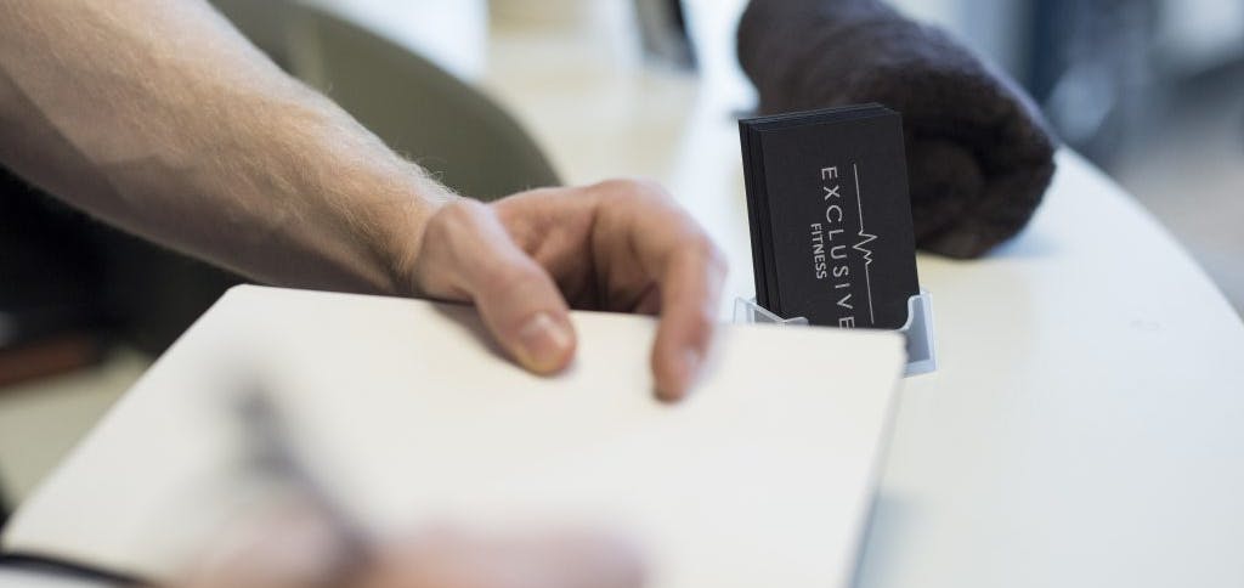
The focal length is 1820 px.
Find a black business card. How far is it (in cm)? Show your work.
Position in the image: (831, 216)
Endpoints: (809, 112), (853, 326)
Span in pixels = √((853 - 809)² + (326 - 112)²) = 218 px
Physical span ≈ 7.5 cm
Distance from the camera = focal length · physical span / span in pixels = 1820 · 7.5 / 218 = 62.6 cm
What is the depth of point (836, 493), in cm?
50.4
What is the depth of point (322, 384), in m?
0.553
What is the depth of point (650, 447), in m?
0.523
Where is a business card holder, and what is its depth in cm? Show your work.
Position in the image: (909, 329)
Endpoints: (734, 310), (933, 339)
Span in pixels = √((933 - 734)² + (339 - 310)²) = 201 px
Physical span ≈ 7.2 cm
Distance from the camera = focal length · physical span / span in pixels = 1820 · 7.2 / 201 = 65.2 cm
